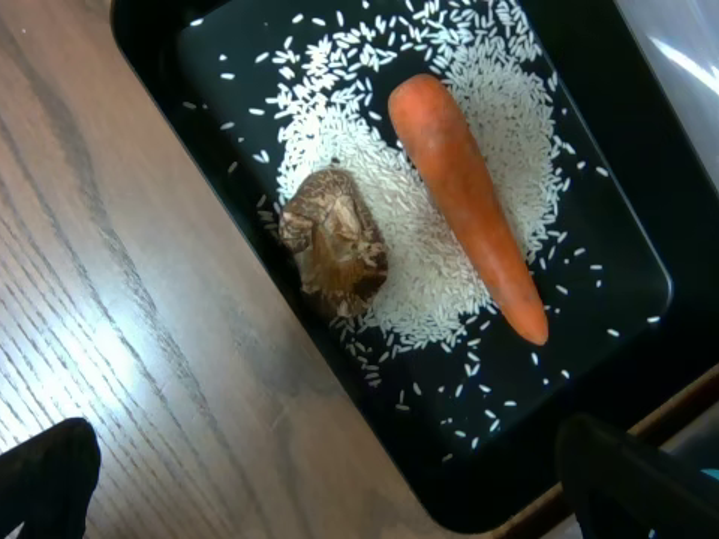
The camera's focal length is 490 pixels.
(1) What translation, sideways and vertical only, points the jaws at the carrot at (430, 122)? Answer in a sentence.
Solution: The in-plane displacement between the gripper axis and the carrot amounts to 0.044 metres to the right and 0.038 metres up.
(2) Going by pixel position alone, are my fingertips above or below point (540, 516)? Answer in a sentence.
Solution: The fingertips appear above point (540, 516) in the photo.
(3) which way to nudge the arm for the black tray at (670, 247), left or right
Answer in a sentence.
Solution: Relative to the end effector, the black tray falls on the right.
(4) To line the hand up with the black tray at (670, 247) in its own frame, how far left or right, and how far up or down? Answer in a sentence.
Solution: The in-plane displacement from the gripper axis to the black tray at (670, 247) amounts to 0.176 metres to the right and 0.027 metres down.
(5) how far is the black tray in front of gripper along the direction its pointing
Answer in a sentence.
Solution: In the pointing direction, the distance still to close between the jaws and the black tray is 0.158 metres.
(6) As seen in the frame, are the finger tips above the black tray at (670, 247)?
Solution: No.
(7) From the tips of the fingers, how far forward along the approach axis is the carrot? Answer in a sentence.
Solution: Along the gripper's pointing direction, the carrot lies ahead of the fingertips by 0.144 metres.
